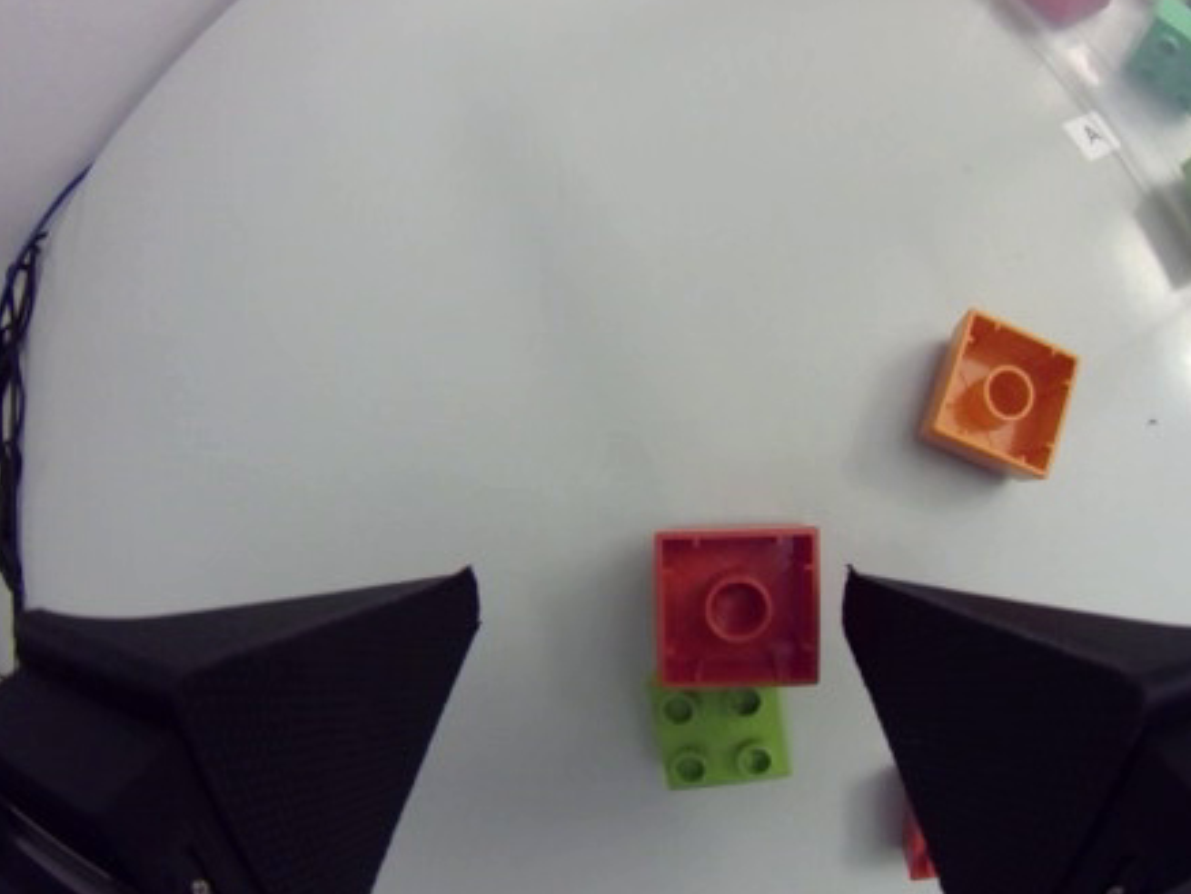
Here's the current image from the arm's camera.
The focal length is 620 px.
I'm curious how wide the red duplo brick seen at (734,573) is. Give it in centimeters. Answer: I'd put it at 3.1cm.
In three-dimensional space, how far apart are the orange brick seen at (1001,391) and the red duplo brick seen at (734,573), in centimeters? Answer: 7.8cm or so.
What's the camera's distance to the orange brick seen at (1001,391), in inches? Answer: The orange brick seen at (1001,391) sits about 5.2in away.
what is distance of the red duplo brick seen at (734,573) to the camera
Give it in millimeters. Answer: Maybe 117mm.
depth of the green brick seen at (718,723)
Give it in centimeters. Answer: 13.5cm.
